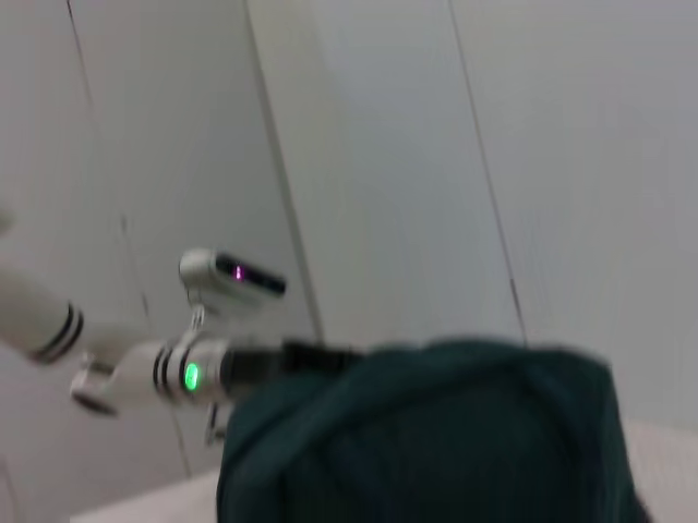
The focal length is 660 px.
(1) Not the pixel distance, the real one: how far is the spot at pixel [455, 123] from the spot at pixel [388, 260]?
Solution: 32.5 cm
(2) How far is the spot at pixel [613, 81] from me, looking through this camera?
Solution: 61.6 cm
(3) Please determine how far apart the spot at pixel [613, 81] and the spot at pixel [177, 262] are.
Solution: 107.1 cm
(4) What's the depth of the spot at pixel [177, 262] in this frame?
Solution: 146.3 cm
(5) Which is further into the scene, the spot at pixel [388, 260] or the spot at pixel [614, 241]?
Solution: The spot at pixel [388, 260]
